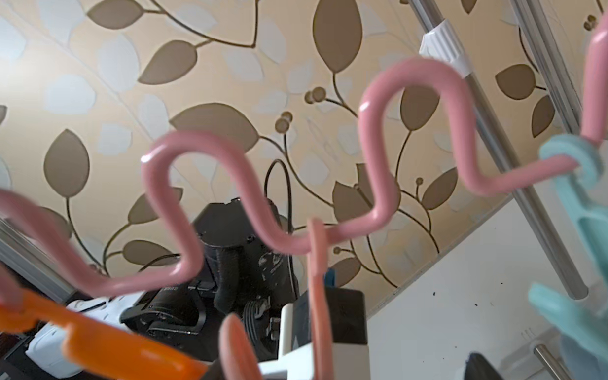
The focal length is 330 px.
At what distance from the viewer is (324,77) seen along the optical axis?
63.8 centimetres

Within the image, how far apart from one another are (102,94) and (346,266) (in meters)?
0.57

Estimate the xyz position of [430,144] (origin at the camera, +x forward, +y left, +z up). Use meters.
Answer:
(0.681, -0.275, 0.092)

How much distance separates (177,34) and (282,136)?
24.4 cm

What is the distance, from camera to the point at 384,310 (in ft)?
2.27

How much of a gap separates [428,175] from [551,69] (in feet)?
1.04

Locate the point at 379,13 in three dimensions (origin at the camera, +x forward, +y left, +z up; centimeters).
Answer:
(60.7, -14.6, 31.0)

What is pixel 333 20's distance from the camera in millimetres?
610

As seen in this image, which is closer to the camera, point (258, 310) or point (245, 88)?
point (258, 310)

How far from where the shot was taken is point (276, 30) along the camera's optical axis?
24.16 inches

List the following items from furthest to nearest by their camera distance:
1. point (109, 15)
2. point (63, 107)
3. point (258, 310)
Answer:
point (63, 107) → point (109, 15) → point (258, 310)

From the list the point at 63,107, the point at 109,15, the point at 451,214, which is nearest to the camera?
the point at 109,15

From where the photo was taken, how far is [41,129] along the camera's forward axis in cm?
65.5

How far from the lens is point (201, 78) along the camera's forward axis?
0.63 m

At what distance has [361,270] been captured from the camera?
0.76m

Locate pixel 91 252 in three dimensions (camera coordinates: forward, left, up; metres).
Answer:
(0.728, 0.419, -0.117)

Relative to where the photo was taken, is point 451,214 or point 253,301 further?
point 451,214

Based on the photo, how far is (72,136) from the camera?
0.66 meters

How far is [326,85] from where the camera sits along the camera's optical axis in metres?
0.64

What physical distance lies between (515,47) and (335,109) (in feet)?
1.28

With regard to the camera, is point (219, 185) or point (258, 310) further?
point (219, 185)

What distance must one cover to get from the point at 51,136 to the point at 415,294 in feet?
2.43

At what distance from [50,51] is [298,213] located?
50.3 cm
